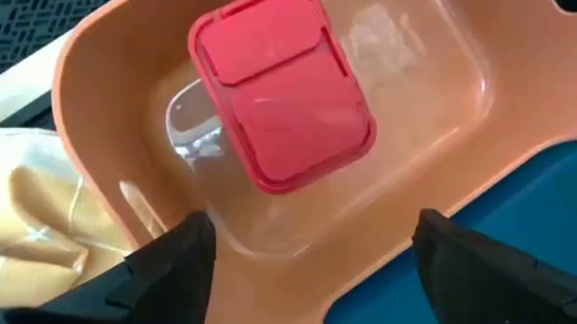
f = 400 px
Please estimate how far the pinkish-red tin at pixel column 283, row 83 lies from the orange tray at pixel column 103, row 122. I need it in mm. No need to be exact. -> 64
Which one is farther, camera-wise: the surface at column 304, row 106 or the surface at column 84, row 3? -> surface at column 84, row 3
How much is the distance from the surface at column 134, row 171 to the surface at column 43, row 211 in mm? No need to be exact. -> 49
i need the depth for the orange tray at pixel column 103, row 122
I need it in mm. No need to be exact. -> 133
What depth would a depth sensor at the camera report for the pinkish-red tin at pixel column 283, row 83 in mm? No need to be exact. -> 124
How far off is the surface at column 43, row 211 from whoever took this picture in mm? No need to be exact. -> 158
